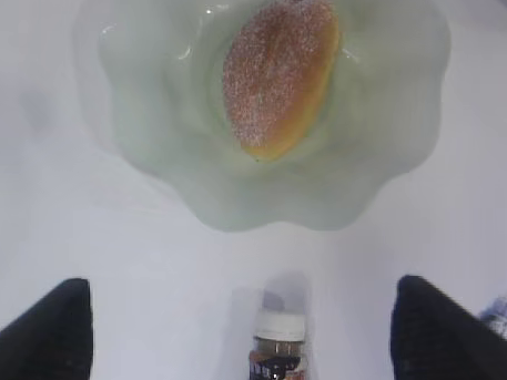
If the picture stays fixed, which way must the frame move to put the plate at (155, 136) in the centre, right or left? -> left
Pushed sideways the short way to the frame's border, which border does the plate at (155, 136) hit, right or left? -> left
